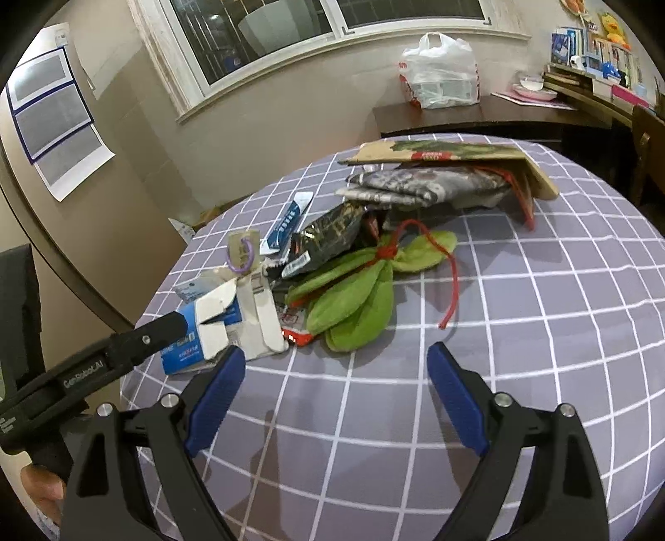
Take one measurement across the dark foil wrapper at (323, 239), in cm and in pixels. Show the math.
True size ≈ 7.3 cm
Opposite edges: (269, 274), (364, 213)
Size in the image = √((364 - 269)² + (274 - 213)²) = 113 px
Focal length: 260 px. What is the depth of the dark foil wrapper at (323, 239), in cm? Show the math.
Depth = focal length · true size / size in the image = 260 · 7.3 / 113 = 16.8 cm
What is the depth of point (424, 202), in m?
0.124
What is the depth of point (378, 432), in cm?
10.8
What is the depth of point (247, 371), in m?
0.156
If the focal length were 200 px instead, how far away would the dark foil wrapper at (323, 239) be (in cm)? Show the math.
Depth = focal length · true size / size in the image = 200 · 7.3 / 113 = 12.9 cm
